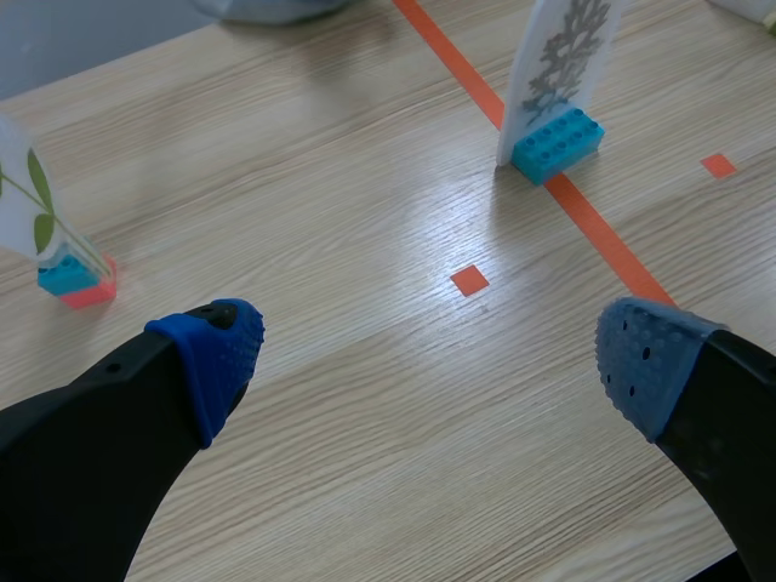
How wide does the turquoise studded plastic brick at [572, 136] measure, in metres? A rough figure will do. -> 0.04 m.
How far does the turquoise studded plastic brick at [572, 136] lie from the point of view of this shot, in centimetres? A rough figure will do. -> 35 cm.
